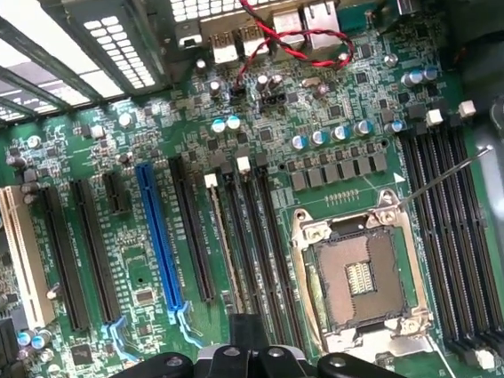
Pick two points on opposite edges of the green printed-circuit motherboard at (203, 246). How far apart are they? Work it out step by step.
True span ≈ 31.1 cm
Edge pixels: (4, 285), (485, 193)
Apparent span = sqrt((485 - 4)^2 + (285 - 193)^2) = 490 px
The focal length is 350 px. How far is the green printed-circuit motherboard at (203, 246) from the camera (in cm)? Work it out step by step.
Depth = focal length * true span / apparent span = 350 * 31.1 / 490 = 22.2 cm
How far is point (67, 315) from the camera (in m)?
0.214
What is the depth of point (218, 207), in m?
0.216
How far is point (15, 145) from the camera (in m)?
0.218
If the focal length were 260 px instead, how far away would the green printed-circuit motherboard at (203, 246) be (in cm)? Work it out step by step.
Depth = focal length * true span / apparent span = 260 * 31.1 / 490 = 16.5 cm
